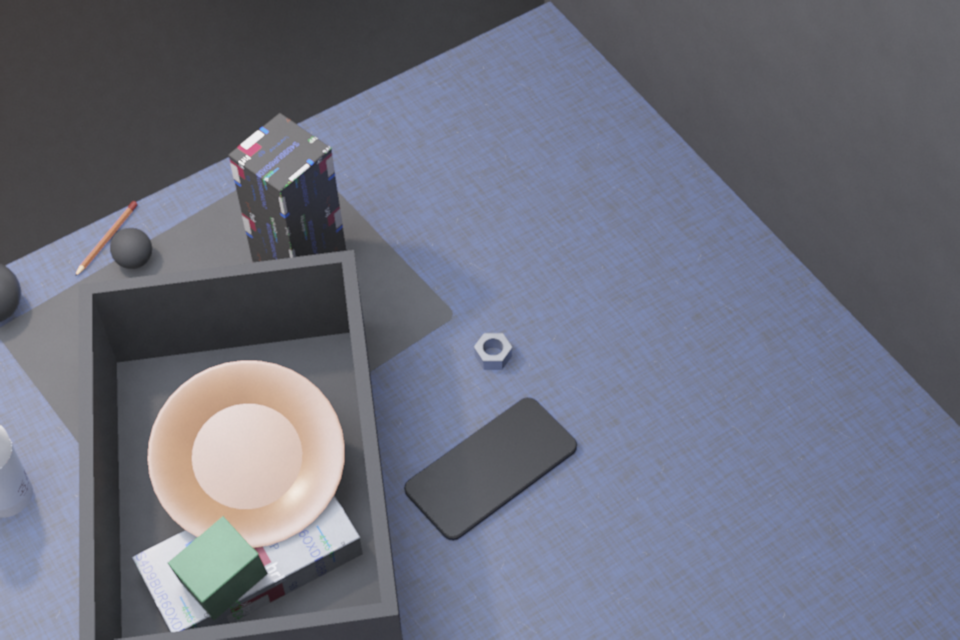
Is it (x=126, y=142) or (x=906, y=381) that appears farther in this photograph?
(x=126, y=142)

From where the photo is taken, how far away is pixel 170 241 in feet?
5.757

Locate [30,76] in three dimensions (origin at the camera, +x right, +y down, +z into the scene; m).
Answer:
(-0.837, -0.453, 3.124)

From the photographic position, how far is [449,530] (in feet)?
5.063

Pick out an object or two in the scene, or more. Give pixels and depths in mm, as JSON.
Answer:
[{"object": "nut", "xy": [493, 343], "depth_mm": 1662}, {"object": "phone", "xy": [490, 468], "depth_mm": 1580}]

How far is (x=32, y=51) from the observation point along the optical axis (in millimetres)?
3161

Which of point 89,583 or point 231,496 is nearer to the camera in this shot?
point 89,583

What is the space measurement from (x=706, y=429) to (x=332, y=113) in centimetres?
56.1

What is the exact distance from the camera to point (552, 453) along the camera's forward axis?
5.208 ft

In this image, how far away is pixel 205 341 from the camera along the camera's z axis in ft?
5.435

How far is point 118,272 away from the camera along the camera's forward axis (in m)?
1.733

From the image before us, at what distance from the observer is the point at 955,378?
1569mm

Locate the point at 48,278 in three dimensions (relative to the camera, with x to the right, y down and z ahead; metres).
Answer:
(-0.445, -0.043, 1.731)

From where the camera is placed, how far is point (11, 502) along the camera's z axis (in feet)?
5.103

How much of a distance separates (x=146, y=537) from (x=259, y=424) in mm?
148

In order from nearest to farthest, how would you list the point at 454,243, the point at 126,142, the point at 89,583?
the point at 89,583 < the point at 454,243 < the point at 126,142

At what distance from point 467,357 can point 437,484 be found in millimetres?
151

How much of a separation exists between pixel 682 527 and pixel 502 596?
0.590 feet
